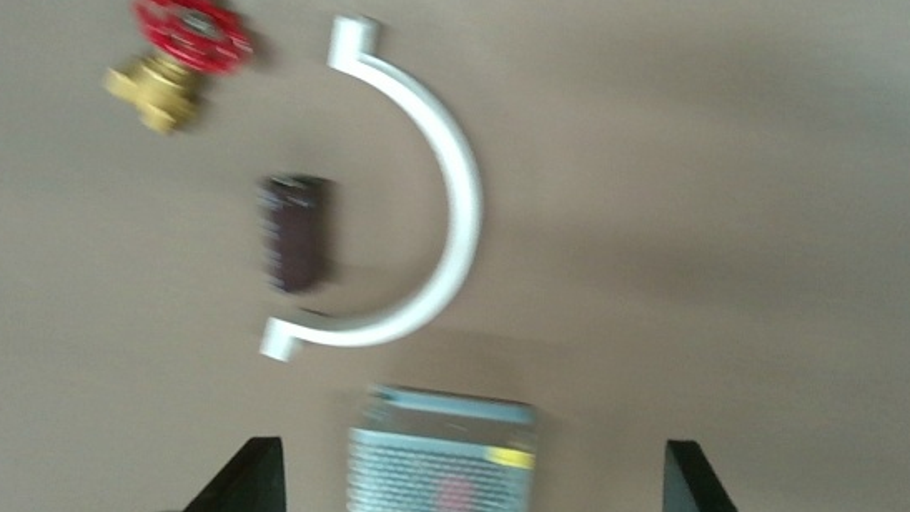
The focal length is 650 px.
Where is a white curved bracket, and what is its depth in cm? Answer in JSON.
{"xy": [351, 50], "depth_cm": 31.6}
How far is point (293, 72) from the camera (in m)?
0.34
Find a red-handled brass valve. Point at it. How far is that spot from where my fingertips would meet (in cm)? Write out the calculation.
Where the fingertips would meet: at (474, 475), depth ≈ 16.4 cm
Red-handled brass valve: at (197, 37), depth ≈ 30.2 cm
Forward = object depth − fingertip depth = 30.2 − 16.4 = 13.8 cm
Right of the fingertips ≈ -13.9 cm
Down from the fingertips ≈ -15.4 cm
Straight-line distance = √(forward² + right² + down²) = √(13.8² + (-13.9)² + (-15.4)²) = 24.9 cm
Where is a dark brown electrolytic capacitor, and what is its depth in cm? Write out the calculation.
Position in the image: (293, 198)
Edges: (293, 175), (293, 291)
Size in pixels = 291 − 175 = 116 px
Physical size ≈ 6.4 cm
Depth = focal length × physical size ÷ size in pixels = 650 × 6.4 ÷ 116 = 35.9 cm
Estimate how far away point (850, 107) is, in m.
0.33
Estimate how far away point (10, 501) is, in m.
0.45
